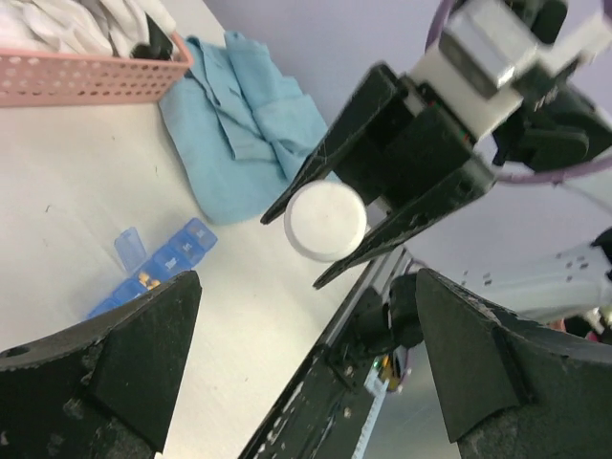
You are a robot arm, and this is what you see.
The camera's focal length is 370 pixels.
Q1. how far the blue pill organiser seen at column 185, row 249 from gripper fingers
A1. about 29.4cm

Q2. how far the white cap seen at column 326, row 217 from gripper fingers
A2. about 6.2cm

